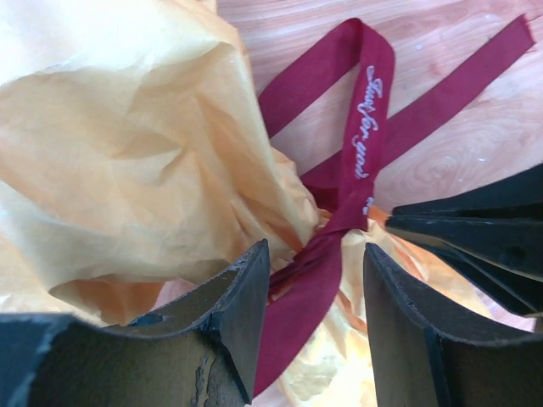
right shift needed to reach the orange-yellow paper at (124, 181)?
no
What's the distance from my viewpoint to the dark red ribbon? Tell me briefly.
The camera is 8.0 inches from the dark red ribbon.
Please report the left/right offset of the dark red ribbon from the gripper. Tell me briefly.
Should be 1.3 inches to the right.
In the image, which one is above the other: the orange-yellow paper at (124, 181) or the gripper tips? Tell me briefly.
The orange-yellow paper at (124, 181) appears above the gripper tips in the image.
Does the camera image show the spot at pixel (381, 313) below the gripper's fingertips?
Yes.
